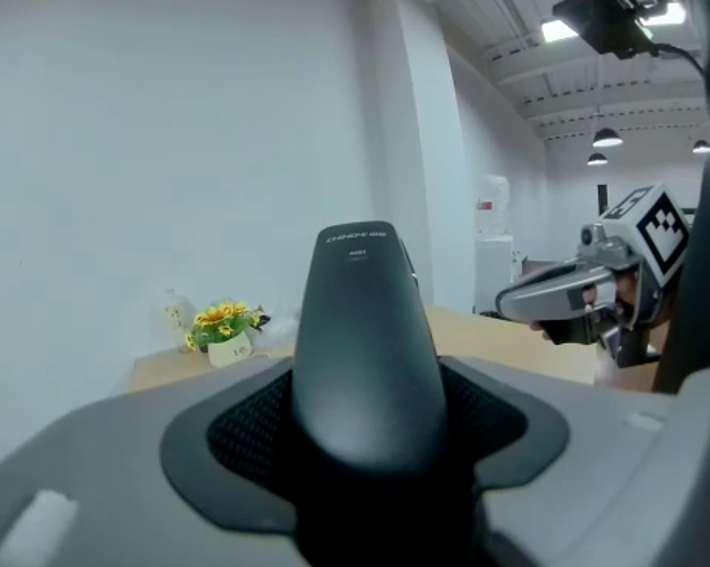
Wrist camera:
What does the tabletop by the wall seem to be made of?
It seems to be made of light-coloured wood or a wood-like board.
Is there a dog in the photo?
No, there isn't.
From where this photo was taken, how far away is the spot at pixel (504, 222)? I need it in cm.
149.2
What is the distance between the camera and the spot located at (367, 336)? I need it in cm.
9.9
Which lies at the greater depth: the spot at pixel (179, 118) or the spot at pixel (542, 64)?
spot at pixel (542, 64)
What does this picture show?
A dark, rounded device held between grey gripper jaws in a white-walled room, with yellow flowers on a table behind it and another gripper bearing a black-and-white marker on the right.
